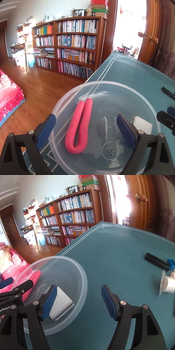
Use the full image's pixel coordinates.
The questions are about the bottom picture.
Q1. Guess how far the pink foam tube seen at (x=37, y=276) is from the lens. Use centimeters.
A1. Around 20.9 cm

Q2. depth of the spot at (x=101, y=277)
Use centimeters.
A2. Around 20.5 cm

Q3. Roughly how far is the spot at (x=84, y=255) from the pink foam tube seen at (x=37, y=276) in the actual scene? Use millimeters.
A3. Around 168 mm

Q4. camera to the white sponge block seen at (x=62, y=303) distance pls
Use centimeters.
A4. Around 13.5 cm

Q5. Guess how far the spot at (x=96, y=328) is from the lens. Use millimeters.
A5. Around 116 mm

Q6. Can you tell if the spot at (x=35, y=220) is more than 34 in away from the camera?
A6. Yes

